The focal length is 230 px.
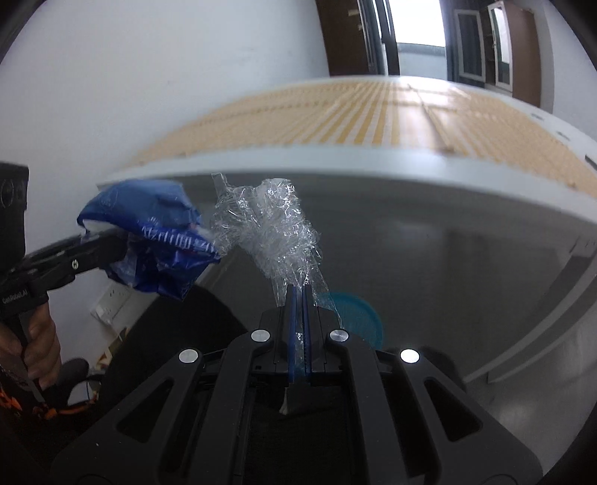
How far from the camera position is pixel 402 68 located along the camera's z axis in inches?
92.33

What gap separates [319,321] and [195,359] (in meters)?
0.053

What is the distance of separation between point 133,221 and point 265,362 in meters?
0.150

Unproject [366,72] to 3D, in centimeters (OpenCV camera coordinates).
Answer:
(75.7, -185.0, 204.5)

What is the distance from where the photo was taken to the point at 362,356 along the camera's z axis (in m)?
0.069

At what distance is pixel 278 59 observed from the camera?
134.0 cm

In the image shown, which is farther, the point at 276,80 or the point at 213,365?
the point at 276,80

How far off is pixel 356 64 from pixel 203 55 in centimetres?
195.8

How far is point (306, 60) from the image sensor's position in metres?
1.695

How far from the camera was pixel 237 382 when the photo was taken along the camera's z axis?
2.21 inches

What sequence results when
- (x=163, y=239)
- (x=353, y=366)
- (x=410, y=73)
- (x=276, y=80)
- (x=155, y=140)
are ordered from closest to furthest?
(x=353, y=366) < (x=163, y=239) < (x=155, y=140) < (x=276, y=80) < (x=410, y=73)

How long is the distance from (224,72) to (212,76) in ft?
0.314

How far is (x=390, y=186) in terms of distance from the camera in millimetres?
172

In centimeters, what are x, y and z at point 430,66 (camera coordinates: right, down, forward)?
(178.6, -232.3, 211.0)

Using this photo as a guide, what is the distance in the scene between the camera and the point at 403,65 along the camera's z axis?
7.573ft

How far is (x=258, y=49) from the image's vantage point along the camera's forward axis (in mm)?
1126

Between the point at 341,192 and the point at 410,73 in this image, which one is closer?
the point at 341,192
